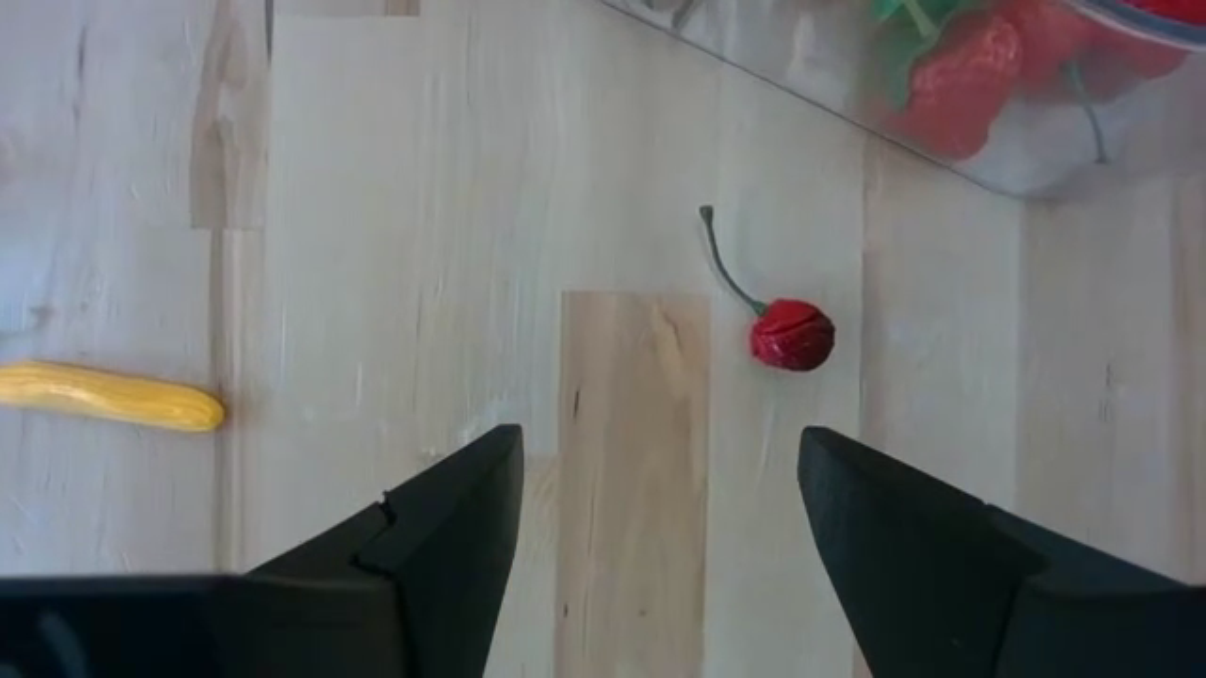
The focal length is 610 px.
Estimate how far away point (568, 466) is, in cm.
17.8
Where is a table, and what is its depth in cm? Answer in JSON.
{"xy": [649, 547], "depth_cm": 17.8}
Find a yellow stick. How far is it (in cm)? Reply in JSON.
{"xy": [114, 394], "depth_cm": 16.9}
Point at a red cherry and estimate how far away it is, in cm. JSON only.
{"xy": [792, 338], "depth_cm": 16.2}
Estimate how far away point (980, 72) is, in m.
0.147
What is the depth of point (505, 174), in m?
0.178
